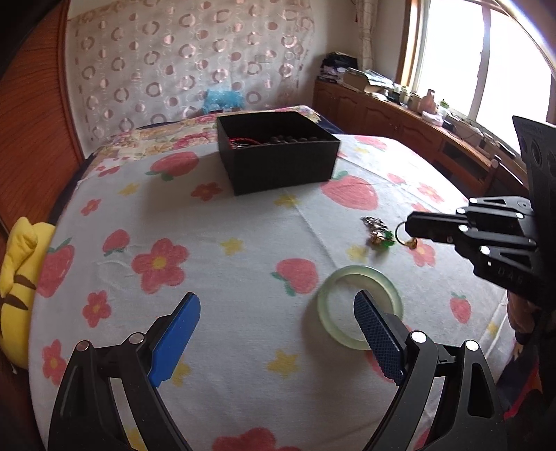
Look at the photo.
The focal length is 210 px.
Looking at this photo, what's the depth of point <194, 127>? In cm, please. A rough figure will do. approx. 108 centimeters
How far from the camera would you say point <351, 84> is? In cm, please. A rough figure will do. approx. 143 centimeters
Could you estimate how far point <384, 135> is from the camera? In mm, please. approx. 1322 millimeters
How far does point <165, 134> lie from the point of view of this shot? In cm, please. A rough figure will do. approx. 102 centimeters
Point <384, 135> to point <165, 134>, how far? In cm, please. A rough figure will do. approx. 148 centimeters
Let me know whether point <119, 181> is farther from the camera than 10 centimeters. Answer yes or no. yes
